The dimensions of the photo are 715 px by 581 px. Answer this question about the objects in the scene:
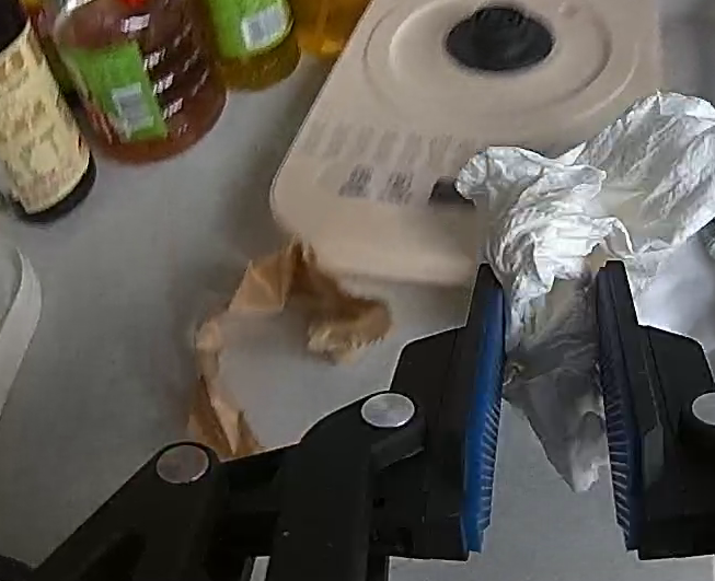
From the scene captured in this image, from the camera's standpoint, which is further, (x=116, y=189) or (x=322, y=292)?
(x=116, y=189)

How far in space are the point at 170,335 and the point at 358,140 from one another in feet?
0.409

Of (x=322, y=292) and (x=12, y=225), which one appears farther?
(x=12, y=225)

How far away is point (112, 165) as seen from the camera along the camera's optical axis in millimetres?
369

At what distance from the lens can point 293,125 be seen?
0.362 metres

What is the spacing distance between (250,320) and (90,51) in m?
0.154

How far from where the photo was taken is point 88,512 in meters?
0.253

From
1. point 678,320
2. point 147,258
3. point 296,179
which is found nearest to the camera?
point 678,320

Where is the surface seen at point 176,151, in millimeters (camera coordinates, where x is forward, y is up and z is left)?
(360, 71, 102)

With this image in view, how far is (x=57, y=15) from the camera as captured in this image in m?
0.297

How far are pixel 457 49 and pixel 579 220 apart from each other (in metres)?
0.244

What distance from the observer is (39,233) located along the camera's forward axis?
34.9cm

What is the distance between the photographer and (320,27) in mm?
381

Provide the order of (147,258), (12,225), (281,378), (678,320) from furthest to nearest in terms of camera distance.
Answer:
(12,225), (147,258), (281,378), (678,320)

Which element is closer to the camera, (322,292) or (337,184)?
(322,292)

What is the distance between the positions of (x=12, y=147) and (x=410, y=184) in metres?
0.203

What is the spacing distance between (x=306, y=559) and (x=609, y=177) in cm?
9.6

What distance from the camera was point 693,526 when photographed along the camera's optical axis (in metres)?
0.067

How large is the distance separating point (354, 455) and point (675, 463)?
0.038 meters

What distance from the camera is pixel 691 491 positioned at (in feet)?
0.227

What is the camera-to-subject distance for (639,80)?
295mm

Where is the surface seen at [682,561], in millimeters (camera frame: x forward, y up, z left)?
(199, -99, -100)

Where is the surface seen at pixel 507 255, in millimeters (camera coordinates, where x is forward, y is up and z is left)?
(112, 6, -25)
